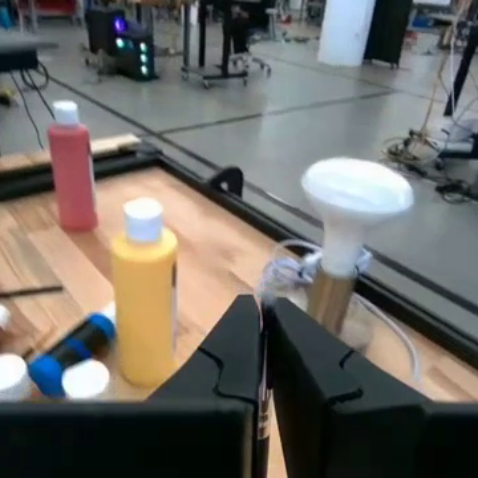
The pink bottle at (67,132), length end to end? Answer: 16.4 cm
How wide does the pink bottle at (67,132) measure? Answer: 4.7 cm
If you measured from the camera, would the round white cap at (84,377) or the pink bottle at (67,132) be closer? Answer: the round white cap
